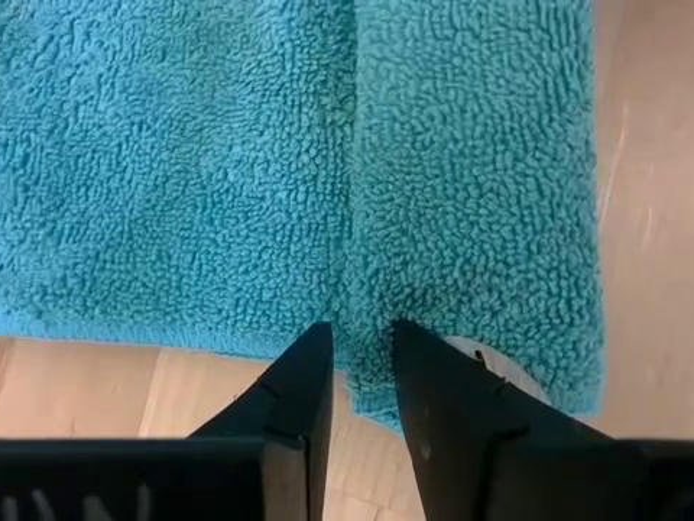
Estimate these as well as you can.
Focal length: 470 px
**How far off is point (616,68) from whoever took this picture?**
roughly 0.118 meters

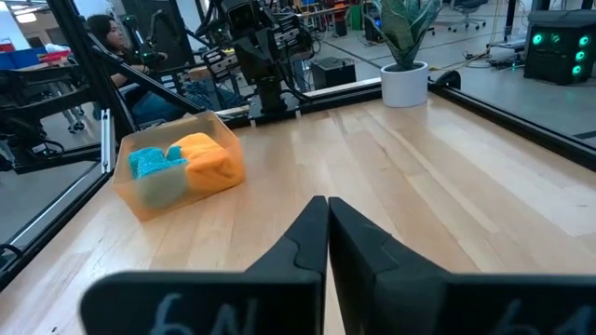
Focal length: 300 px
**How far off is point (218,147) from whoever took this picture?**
roughly 0.484 meters

